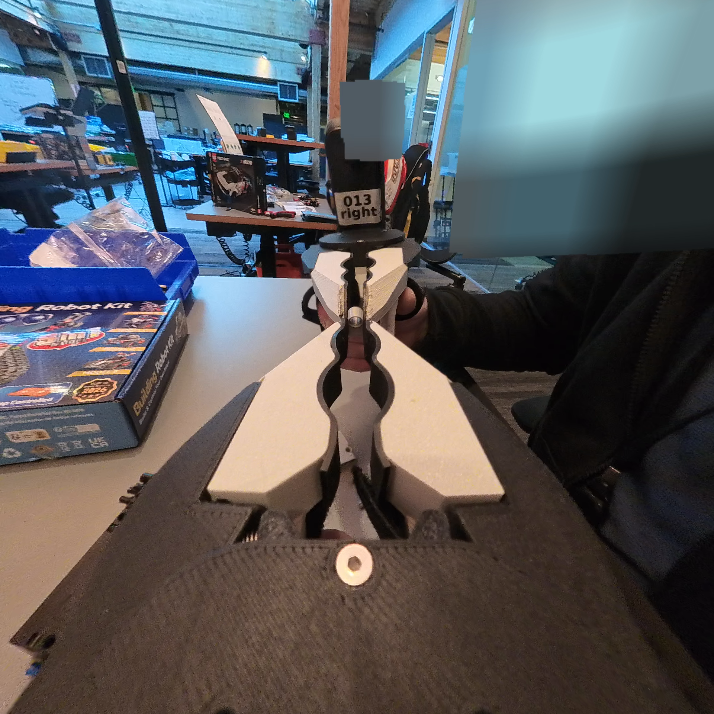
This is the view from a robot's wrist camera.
Depth check: is the surface at (15, 666) in front of the surface at (368, 4) from the camera's point of view? Yes or no?
Yes
distance camera the surface at (624, 562)
23.4 centimetres
Find the depth of the surface at (628, 345).
25.0 centimetres
Tell me the distance from the camera to the surface at (261, 248).
166.6 centimetres
More than 10 centimetres between the camera and the surface at (76, 382)? Yes or no?
Yes
